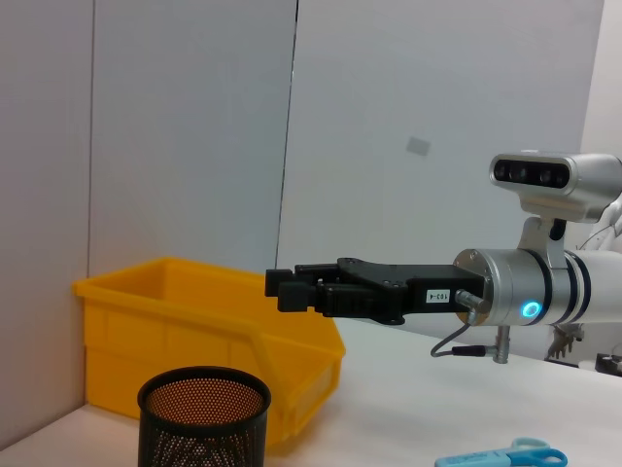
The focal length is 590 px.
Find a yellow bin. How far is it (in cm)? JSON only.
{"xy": [167, 313], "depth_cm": 49.2}
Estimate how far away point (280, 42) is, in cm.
81.7
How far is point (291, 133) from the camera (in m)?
0.877
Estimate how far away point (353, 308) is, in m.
0.418
